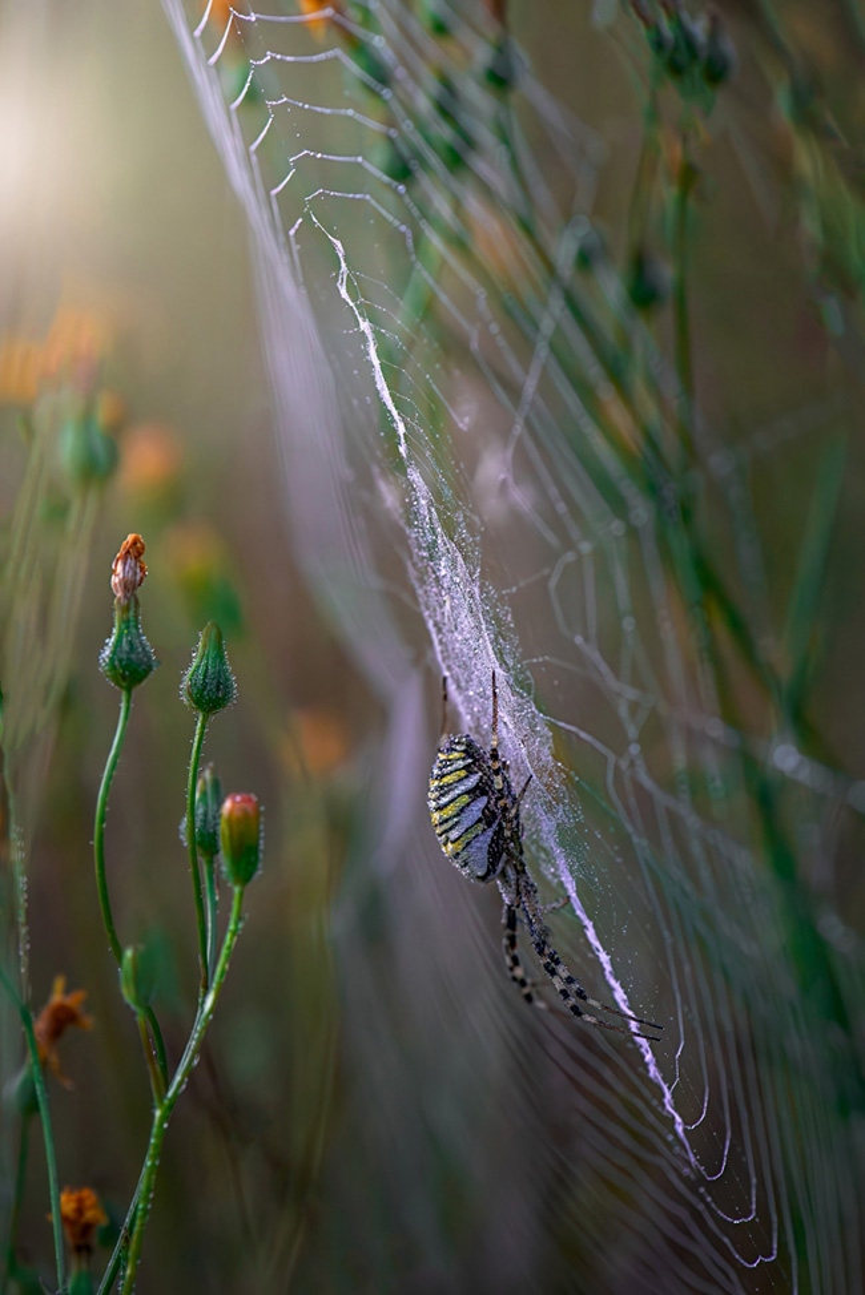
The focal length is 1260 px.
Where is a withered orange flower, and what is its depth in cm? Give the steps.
Location: (59, 1023)
Opposite edges: (47, 1065), (65, 977)
Span in the image = √((65 - 47)² + (1065 - 977)²) = 90 px
Actual span ≈ 1.2 cm
Depth = focal length × actual span / span in the image = 1260 × 1.2 / 90 = 16.8 cm
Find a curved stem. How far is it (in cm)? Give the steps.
Location: (192, 843)
Opposite edges: (200, 713), (202, 992)
Span in the image = √((202 - 200)² + (992 - 713)²) = 279 px
Actual span ≈ 2.7 cm
Depth = focal length × actual span / span in the image = 1260 × 2.7 / 279 = 12.2 cm
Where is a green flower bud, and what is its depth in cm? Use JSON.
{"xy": [241, 838], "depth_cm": 13.0}
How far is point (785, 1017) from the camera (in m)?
0.19
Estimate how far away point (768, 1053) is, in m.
0.19
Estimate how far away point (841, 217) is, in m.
0.18
